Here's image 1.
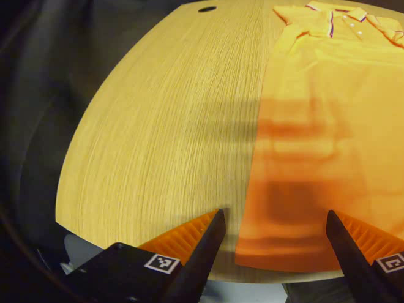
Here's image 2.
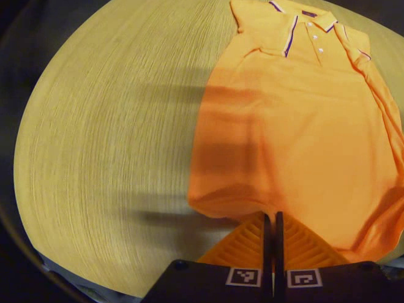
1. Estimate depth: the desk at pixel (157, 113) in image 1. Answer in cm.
Depth: 25.6 centimetres.
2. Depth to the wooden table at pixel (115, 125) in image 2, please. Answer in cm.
I'd say 22.4 centimetres.
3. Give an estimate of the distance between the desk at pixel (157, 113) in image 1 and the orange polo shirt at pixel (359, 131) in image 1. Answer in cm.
Around 24.7 centimetres.
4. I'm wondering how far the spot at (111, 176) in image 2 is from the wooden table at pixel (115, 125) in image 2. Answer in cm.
It comes to 6.7 centimetres.
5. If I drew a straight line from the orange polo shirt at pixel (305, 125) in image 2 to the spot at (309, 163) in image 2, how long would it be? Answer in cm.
Roughly 5.7 centimetres.
